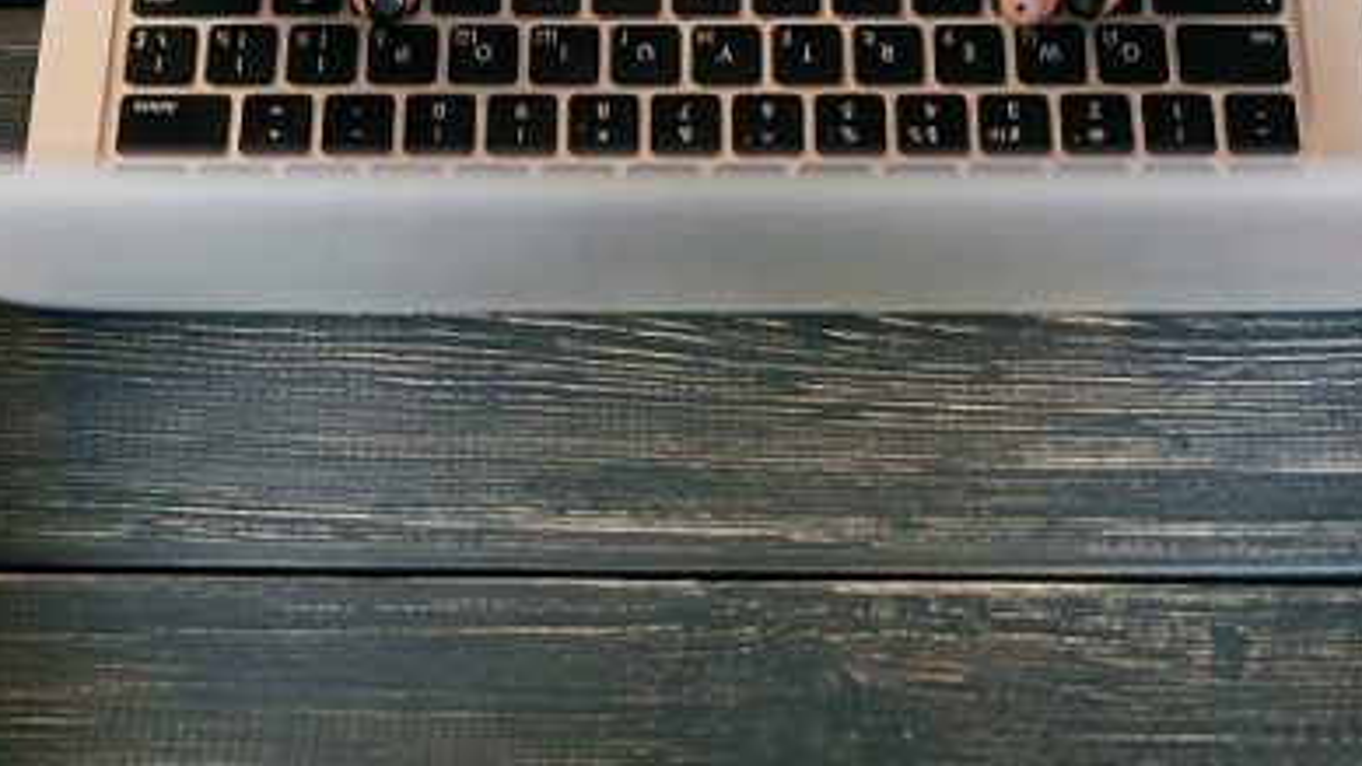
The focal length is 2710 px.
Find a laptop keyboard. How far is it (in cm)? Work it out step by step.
Position in the image: (702, 22)
Opposite edges: (124, 33), (1290, 22)
Size in pixels = √((1290 - 124)² + (33 - 22)²) = 1166 px
Physical size ≈ 25.6 cm
Distance from the camera = focal length · physical size / size in pixels = 2710 · 25.6 / 1166 = 59.5 cm
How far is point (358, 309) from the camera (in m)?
0.592
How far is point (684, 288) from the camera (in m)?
0.586
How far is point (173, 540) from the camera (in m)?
0.575
